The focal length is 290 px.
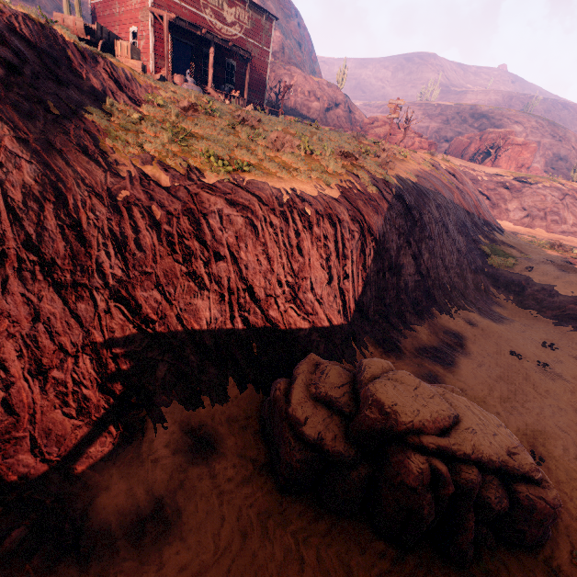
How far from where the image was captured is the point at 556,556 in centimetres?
530

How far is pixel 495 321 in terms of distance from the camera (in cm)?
1391

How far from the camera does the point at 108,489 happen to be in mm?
4992

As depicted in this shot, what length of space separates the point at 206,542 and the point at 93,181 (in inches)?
290

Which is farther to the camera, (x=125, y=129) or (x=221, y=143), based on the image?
(x=221, y=143)

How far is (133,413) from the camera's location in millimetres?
5865

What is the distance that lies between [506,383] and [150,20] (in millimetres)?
24924

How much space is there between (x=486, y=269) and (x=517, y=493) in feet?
47.8

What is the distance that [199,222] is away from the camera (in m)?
7.46

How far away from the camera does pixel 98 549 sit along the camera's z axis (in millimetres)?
4285

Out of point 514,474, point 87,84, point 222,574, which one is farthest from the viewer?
point 87,84

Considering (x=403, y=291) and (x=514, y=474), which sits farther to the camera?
(x=403, y=291)

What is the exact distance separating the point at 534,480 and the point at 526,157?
49.8 m

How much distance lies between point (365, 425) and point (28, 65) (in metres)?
11.3

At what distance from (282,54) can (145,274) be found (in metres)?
53.2

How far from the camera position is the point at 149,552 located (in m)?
4.37

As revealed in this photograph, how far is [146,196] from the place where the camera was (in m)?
7.23

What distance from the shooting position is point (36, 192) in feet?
18.5

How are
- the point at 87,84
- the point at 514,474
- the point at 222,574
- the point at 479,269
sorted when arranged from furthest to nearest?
1. the point at 479,269
2. the point at 87,84
3. the point at 514,474
4. the point at 222,574

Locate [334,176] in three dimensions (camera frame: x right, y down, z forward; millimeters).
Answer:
(1784, -4288, 11273)

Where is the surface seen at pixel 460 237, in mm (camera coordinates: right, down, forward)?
(9845, -2916, 16839)

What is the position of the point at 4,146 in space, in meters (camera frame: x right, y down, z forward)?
(-5.28, -2.64, 5.42)

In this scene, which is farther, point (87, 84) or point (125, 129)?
point (87, 84)
